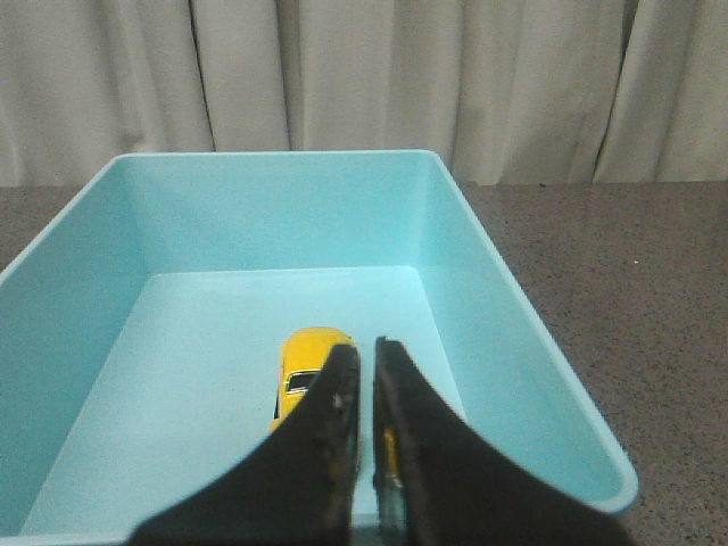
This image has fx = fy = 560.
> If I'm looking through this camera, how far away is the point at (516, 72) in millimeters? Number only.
594
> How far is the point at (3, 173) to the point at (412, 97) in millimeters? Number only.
459
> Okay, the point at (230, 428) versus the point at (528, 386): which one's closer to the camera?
point at (528, 386)
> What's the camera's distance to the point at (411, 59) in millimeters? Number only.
586
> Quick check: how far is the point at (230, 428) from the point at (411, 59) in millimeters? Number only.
421
